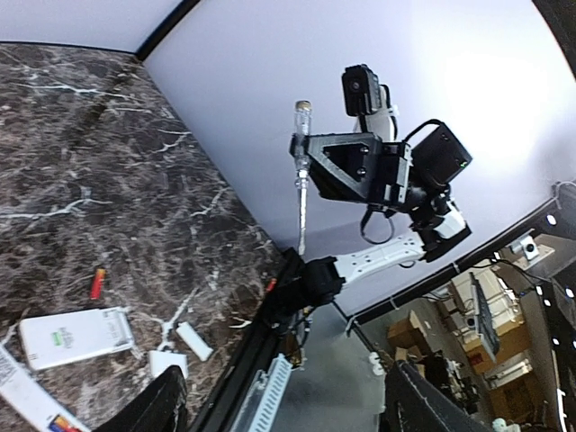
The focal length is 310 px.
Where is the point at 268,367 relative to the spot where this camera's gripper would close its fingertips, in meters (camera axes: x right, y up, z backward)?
(-0.023, -0.217, -0.421)

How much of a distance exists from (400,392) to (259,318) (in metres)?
0.518

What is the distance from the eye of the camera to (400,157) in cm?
27.4

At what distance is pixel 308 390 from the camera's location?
0.556 meters

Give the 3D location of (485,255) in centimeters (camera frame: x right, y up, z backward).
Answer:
(54.2, -10.0, -68.9)

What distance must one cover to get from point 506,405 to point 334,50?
19.546 ft

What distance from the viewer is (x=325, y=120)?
72.1 centimetres

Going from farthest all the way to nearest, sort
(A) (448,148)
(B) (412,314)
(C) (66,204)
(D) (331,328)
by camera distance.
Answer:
(B) (412,314) → (D) (331,328) → (C) (66,204) → (A) (448,148)

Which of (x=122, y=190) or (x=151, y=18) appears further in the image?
(x=151, y=18)

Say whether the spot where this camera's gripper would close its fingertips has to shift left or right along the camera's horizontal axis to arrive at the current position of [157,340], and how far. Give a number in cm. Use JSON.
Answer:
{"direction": "left", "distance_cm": 16.8}

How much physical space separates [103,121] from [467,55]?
2.639ft

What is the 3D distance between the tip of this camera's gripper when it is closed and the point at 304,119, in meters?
0.214

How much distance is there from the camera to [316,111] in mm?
719

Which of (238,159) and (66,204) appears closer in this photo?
(66,204)

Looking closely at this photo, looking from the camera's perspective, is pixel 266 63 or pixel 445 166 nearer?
pixel 445 166

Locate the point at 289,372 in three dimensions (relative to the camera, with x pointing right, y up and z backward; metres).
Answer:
(0.018, -0.298, -0.545)

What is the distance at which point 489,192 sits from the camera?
2.149 feet

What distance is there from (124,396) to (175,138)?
0.550 metres

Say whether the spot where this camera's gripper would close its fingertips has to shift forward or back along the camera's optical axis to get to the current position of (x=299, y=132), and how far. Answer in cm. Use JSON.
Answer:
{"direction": "forward", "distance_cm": 16.4}

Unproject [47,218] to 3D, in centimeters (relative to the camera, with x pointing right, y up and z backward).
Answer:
(-30.3, -0.1, -32.3)

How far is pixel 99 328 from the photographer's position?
11.78 inches

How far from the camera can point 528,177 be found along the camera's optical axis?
610mm

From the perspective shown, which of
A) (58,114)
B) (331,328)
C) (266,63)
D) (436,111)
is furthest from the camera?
(331,328)

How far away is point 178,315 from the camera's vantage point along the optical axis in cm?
42.7

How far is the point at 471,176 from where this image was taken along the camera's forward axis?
656mm

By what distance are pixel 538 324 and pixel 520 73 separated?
5.728 metres

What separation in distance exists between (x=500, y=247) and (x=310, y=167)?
2.276 feet
